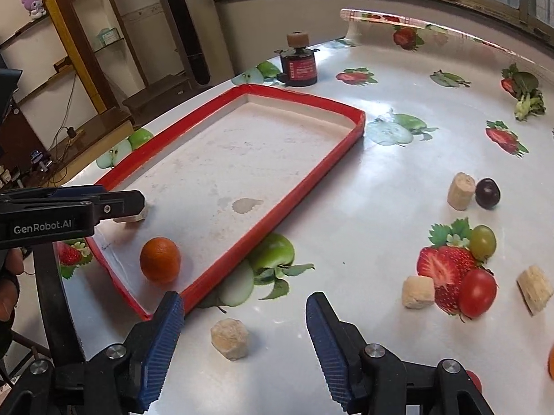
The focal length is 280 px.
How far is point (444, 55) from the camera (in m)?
0.390
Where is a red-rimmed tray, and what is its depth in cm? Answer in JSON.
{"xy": [224, 173], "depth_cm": 29.3}
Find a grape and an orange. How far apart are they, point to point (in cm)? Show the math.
Grape: at (477, 246), depth ≈ 15.9 cm
Orange: at (159, 254), depth ≈ 20.1 cm
Gap in the image plane ≈ 24.7 cm
Depth gap = 20.1 - 15.9 = 4.2 cm
Distance = √(gap in the image plane² + depth gap²) = √(24.7² + 4.2²) = 25.1 cm
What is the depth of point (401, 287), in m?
0.174
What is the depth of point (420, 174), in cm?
23.5
